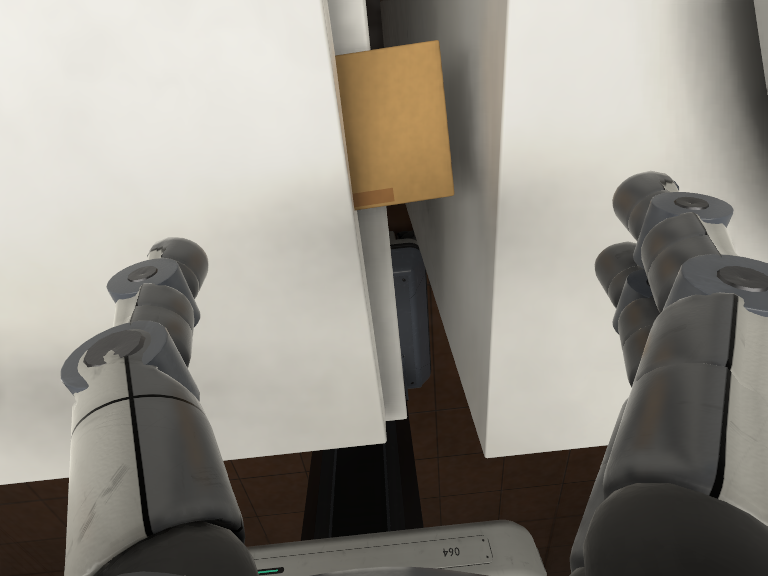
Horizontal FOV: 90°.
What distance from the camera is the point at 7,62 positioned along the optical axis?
177mm

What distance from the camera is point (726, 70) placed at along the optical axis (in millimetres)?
184

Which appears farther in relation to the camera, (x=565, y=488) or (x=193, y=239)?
(x=565, y=488)

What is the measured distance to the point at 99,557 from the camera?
4.7 centimetres

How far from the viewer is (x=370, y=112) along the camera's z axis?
8.67 inches

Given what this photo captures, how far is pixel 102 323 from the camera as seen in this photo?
249mm

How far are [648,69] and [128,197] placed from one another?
0.890 ft

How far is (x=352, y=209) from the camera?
0.724ft

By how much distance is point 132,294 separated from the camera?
0.329 ft

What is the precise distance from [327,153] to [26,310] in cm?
21.6

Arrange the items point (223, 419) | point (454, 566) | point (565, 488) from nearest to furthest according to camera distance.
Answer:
point (223, 419) < point (454, 566) < point (565, 488)

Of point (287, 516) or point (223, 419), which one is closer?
point (223, 419)

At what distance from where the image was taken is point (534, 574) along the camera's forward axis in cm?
53.1

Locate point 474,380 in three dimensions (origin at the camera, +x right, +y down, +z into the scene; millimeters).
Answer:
(77, 79, 330)

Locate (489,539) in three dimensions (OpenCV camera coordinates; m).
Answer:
(0.154, 0.367, 0.562)

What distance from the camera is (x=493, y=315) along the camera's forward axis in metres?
0.250

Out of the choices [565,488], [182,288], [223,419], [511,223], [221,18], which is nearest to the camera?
[182,288]

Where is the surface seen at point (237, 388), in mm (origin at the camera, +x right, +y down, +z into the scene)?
(-108, 74, 283)

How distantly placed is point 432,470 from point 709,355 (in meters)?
2.187

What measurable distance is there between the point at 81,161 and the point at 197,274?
0.457ft

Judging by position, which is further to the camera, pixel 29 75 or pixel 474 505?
pixel 474 505

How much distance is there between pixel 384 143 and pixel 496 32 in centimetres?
7.7

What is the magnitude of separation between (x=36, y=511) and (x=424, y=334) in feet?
7.617
